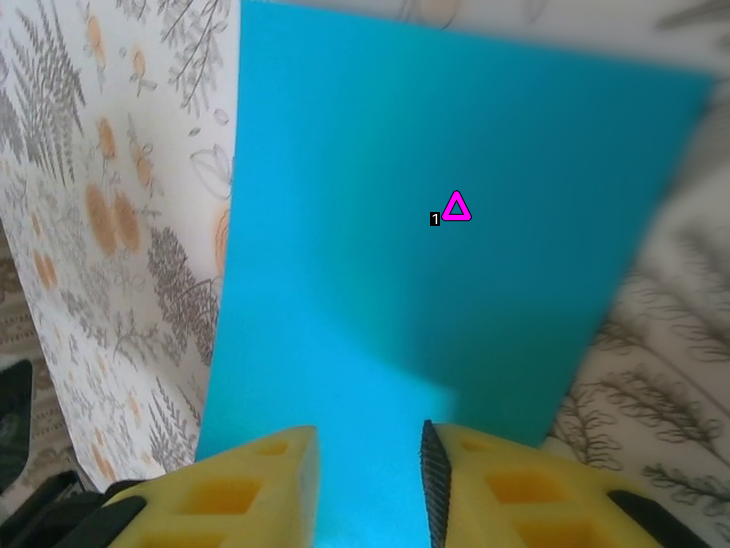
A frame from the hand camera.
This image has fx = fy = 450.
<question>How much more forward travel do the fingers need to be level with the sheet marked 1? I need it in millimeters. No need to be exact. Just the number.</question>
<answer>13</answer>
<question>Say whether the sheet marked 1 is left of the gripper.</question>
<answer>No</answer>
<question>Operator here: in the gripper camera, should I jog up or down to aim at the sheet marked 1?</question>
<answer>up</answer>
